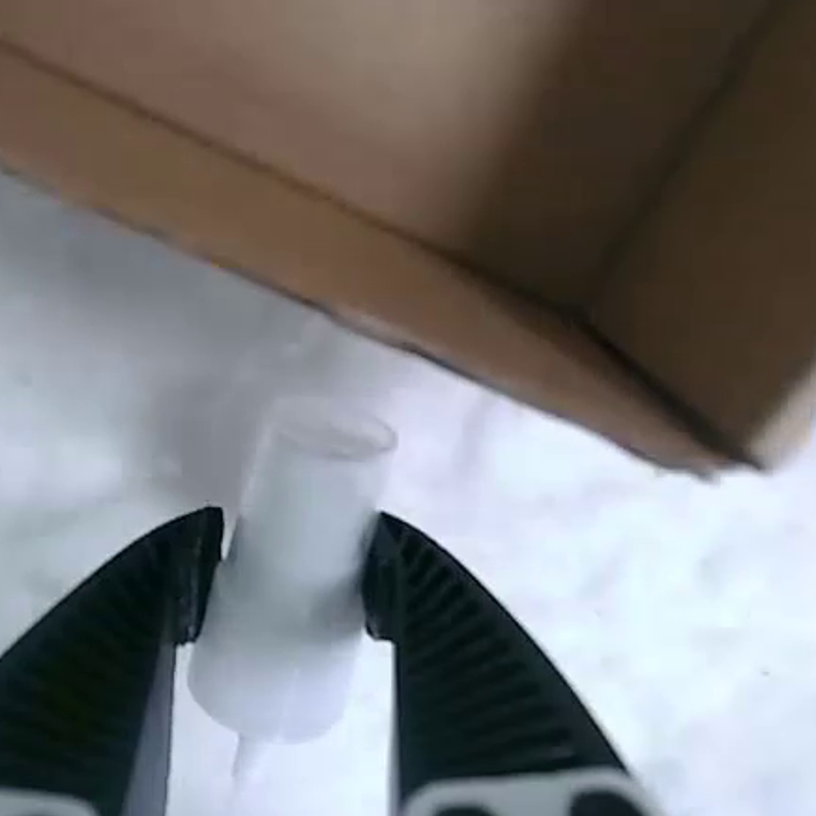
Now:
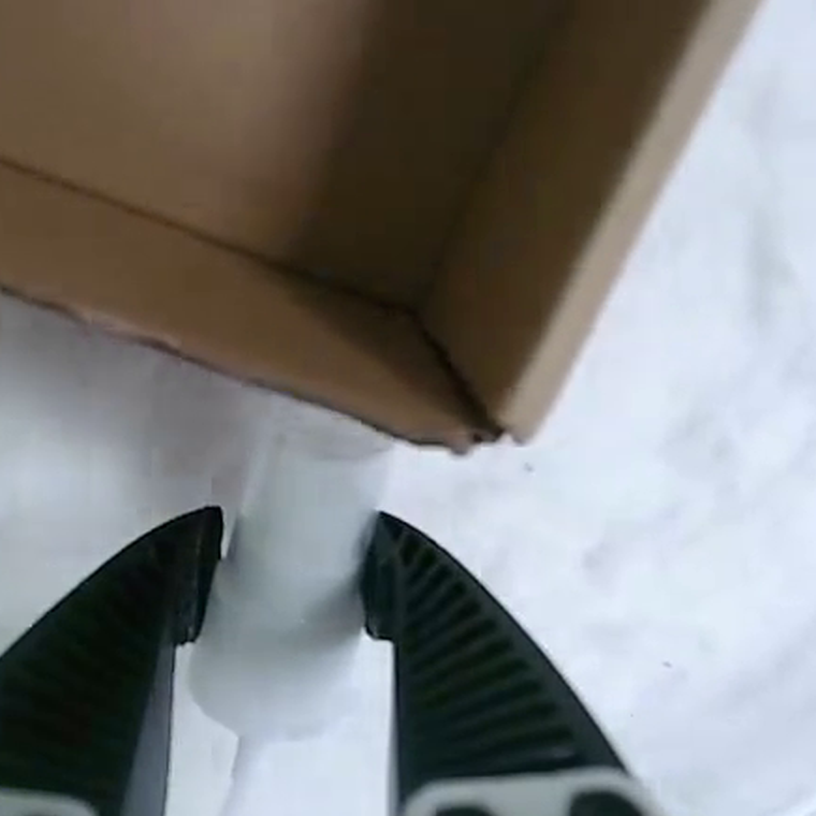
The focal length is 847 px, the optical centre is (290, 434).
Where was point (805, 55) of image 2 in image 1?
out of view
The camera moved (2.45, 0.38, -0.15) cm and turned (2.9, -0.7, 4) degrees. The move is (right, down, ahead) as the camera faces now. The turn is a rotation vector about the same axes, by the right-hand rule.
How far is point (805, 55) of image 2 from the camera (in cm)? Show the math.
Match in image 1: out of view, so can't triangulate
Estimated depth ≈ 13.1 cm
